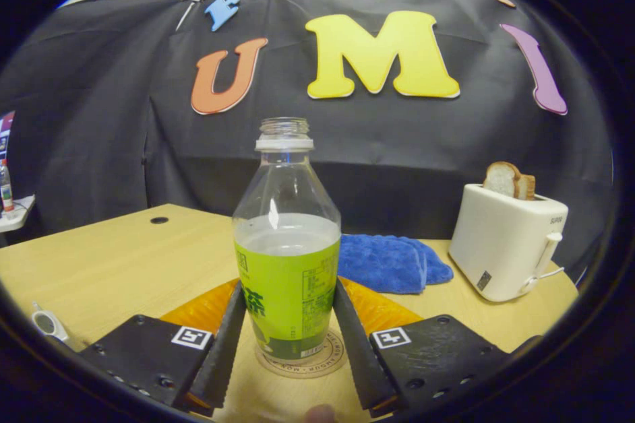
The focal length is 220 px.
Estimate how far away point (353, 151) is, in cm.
44.4
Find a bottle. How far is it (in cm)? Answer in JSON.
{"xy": [286, 215], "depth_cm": 10.2}
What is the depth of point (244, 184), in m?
0.602
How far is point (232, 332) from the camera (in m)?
0.081
